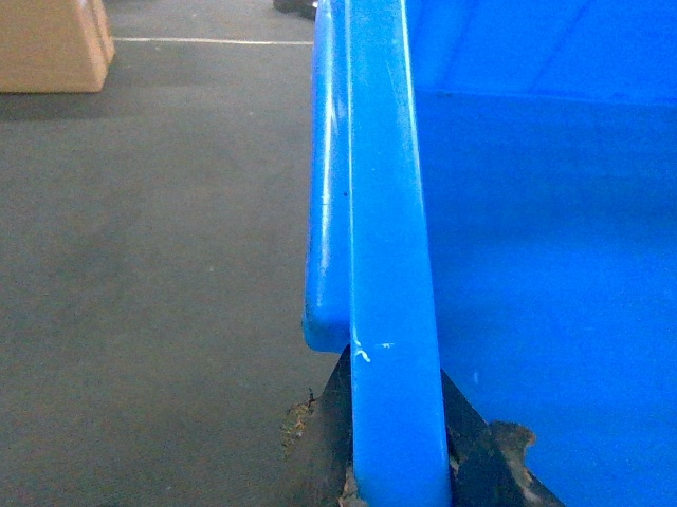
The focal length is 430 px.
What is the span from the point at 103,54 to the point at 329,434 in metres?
0.945

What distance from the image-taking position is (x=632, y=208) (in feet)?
0.912

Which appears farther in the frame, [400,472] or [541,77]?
[541,77]

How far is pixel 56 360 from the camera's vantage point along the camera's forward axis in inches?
15.77

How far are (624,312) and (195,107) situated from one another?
0.766 meters

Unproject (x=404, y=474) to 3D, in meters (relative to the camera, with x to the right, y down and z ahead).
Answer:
(0.008, 0.032, 0.063)

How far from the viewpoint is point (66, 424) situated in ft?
1.184

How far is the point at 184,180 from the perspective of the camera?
2.047ft

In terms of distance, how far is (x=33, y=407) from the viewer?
36.8cm

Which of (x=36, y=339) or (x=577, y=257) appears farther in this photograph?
(x=36, y=339)

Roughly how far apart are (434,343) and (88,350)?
0.440m

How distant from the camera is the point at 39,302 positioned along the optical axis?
44.4 cm

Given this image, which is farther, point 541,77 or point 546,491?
point 541,77

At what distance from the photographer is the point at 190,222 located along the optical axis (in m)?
0.557

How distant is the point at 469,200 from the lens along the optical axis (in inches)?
10.45

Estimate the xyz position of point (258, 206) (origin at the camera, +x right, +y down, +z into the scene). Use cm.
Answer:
(-12.6, -7.8, 60.0)

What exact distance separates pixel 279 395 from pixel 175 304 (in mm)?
158
